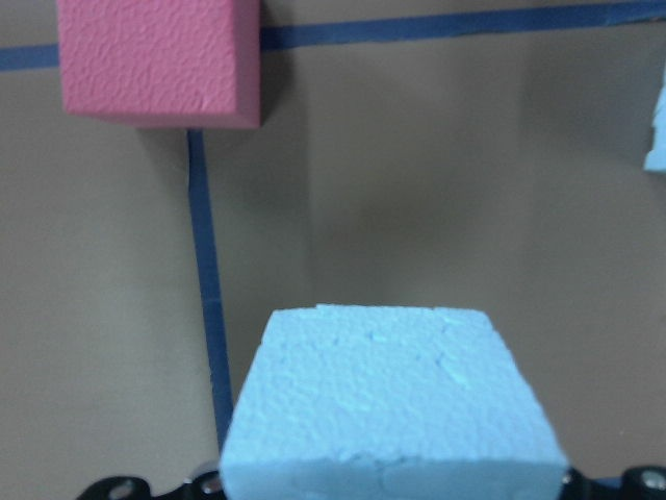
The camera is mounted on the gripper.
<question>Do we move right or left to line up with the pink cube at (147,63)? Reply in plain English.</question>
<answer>Left, I think.</answer>
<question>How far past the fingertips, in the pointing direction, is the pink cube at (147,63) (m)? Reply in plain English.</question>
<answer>That'd be 0.04 meters.</answer>
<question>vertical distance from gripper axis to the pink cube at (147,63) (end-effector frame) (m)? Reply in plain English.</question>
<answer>Jog 0.13 meters up.</answer>
